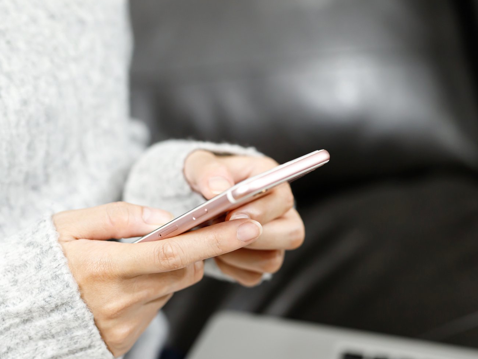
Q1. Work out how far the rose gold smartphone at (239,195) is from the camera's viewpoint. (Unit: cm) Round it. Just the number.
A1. 49

